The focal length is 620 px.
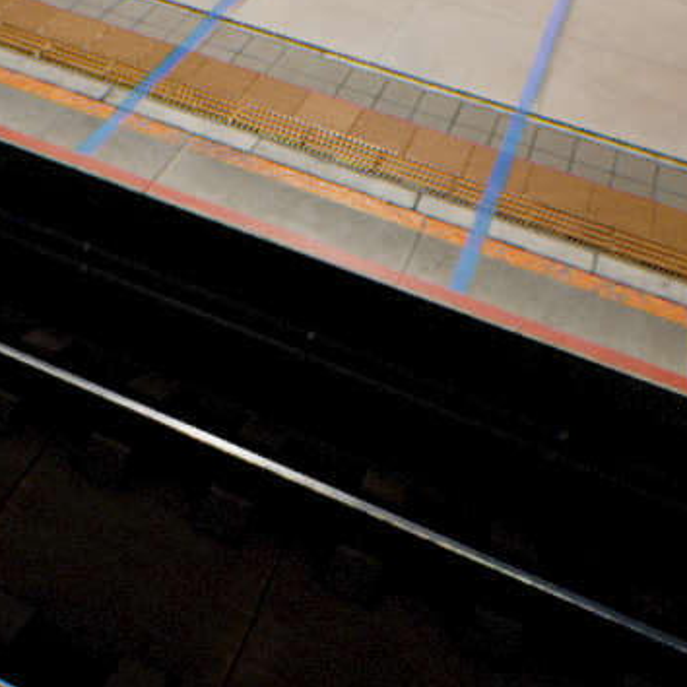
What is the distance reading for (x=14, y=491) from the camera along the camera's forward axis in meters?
4.20

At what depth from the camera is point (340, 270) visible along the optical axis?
180 inches

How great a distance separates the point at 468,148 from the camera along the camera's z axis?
5.68 metres

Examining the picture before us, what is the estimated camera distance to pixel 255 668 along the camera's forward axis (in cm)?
386

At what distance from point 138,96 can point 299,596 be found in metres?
4.30

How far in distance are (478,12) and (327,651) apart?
21.1 ft

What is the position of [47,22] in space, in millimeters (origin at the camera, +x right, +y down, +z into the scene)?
(-2806, -2978, 5777)

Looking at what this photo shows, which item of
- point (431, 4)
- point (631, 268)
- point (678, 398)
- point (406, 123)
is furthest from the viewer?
point (431, 4)

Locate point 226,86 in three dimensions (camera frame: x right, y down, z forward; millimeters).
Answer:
(-1086, -2226, 5633)

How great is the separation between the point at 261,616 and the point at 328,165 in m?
3.50

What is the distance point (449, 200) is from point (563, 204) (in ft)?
3.05

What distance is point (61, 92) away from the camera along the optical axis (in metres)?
5.21

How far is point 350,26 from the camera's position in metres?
6.58

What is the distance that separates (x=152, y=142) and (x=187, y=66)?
111cm

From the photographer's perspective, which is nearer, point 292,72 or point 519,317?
point 519,317

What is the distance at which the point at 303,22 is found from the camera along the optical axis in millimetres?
6479

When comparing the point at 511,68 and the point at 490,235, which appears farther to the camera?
the point at 511,68

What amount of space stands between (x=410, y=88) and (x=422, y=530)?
4.01 meters

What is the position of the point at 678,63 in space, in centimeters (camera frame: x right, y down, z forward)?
(320, -271, 716)

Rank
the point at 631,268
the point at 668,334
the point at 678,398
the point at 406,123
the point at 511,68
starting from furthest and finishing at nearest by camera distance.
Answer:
the point at 511,68 > the point at 406,123 > the point at 631,268 > the point at 668,334 > the point at 678,398

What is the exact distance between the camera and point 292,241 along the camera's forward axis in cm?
462

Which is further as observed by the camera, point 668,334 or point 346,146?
point 346,146

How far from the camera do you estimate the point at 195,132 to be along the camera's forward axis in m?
5.17
